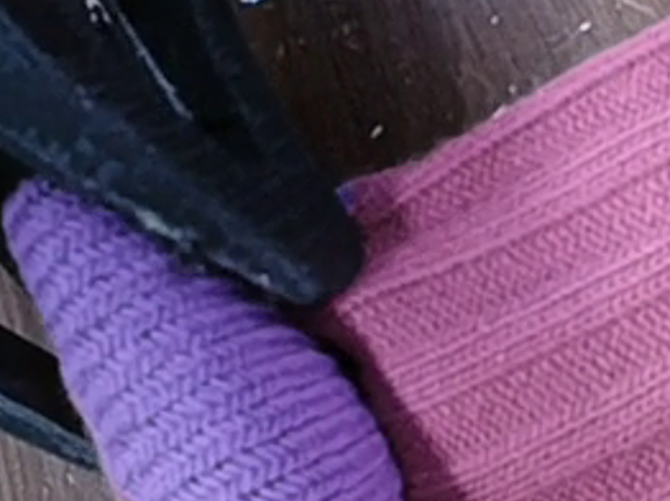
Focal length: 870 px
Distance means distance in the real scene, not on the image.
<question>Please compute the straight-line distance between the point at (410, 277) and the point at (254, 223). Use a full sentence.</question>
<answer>As the crow flies, the point at (410, 277) to the point at (254, 223) is 2.2 centimeters.</answer>
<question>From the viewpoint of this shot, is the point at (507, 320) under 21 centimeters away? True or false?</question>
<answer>True</answer>
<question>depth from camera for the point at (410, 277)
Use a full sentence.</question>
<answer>From where the picture was taken, the point at (410, 277) is about 10.1 centimeters away.</answer>
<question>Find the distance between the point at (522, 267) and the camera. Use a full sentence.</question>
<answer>From the lens, the point at (522, 267) is about 9.8 centimeters away.</answer>
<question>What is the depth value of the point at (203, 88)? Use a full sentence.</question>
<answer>The camera is separated from the point at (203, 88) by 10.3 centimeters.</answer>
